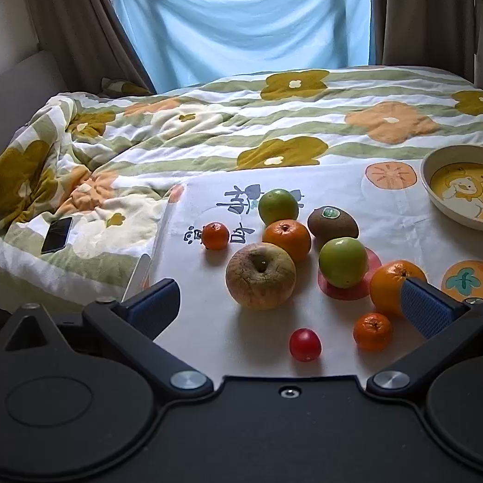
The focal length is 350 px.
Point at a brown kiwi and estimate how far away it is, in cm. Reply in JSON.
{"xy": [328, 223], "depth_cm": 41.3}
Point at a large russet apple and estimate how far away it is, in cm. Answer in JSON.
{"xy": [261, 273], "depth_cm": 33.8}
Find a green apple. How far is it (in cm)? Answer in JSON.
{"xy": [343, 256], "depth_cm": 35.6}
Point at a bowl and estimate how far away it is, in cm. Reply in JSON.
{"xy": [476, 185], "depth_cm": 47.7}
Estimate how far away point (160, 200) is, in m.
0.864
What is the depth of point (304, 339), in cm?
30.8
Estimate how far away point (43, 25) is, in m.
1.264
